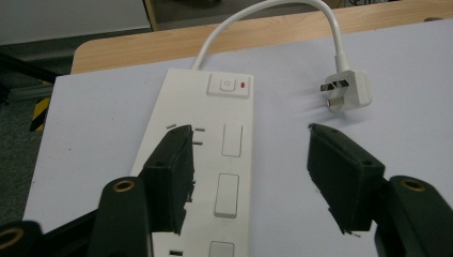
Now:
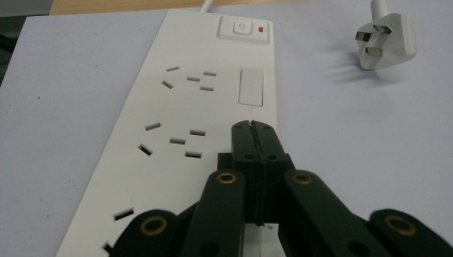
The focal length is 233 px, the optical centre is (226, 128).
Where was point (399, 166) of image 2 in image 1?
hidden
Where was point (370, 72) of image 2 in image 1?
[339, 113]
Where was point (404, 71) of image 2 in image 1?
[368, 110]
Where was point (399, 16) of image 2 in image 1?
[353, 74]
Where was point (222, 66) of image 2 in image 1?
[210, 122]
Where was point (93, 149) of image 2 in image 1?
hidden
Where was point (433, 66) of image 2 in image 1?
[394, 104]
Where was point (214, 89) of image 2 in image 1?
[202, 143]
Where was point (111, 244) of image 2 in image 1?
out of view
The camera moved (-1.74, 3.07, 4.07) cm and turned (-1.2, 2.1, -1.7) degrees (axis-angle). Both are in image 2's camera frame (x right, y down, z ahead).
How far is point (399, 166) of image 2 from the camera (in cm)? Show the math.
Match in image 1: hidden, so can't triangulate
Depth ≈ 14.8 cm
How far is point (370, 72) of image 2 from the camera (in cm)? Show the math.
Match in image 1: (339, 113)
Lens distortion: small
With the camera's turn undone = (339, 113) rotated by (1.2, -2.1, 1.7) degrees = (329, 112)
Parallax in x = 329 − 370 = -41 px
Pixels from centre = 329 − 226 = 103 px
Depth = (focal length × move right − pixels from centre × move ahead) / parallax = (233 × (-1.74) − 103 × 4.07) / (-41) = (-405.42 − 419.21) / (-41) = -824.63 / (-41) = 20.1 cm
